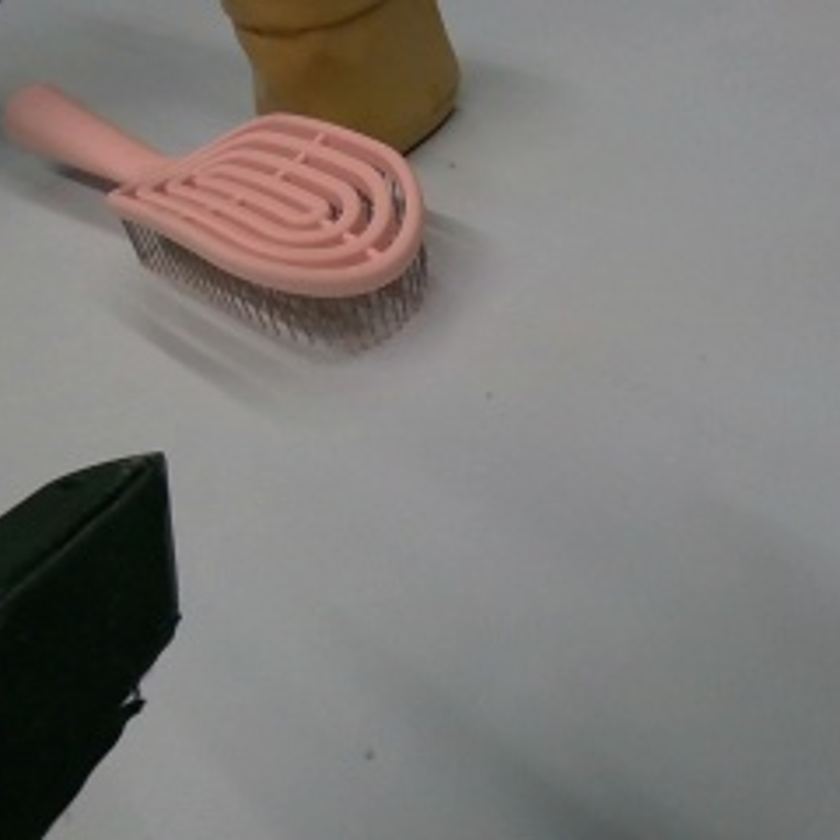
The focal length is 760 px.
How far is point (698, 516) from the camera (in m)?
0.18
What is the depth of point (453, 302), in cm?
24.3
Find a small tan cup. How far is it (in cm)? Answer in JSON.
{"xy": [351, 61], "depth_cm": 27.0}
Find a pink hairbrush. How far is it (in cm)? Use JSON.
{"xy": [274, 218], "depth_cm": 23.6}
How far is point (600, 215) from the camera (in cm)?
26.2
